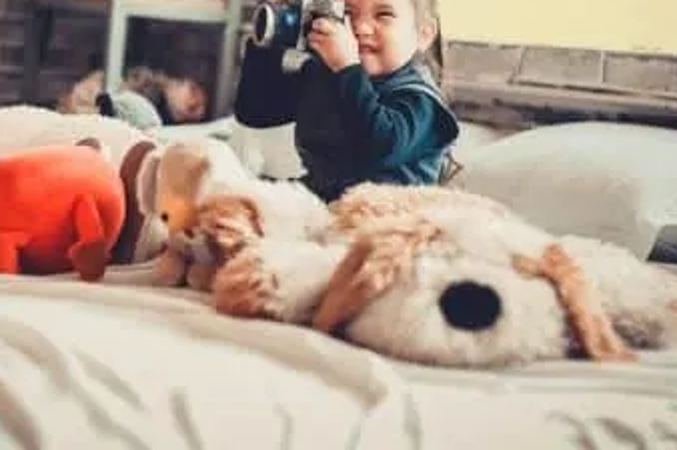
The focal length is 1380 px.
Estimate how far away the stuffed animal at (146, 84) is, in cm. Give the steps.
Endpoints: (67, 88), (208, 106)
True size ≈ 32.8 cm
Apparent size = sqrt((208 - 67)^2 + (106 - 88)^2) = 142 px
Depth = focal length * true size / apparent size = 1380 * 32.8 / 142 = 318.8 cm
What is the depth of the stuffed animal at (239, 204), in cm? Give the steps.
Endpoints: (154, 211), (328, 211)
True size ≈ 20.4 cm
Apparent size = 328 - 154 = 174 px
Depth = focal length * true size / apparent size = 1380 * 20.4 / 174 = 161.8 cm
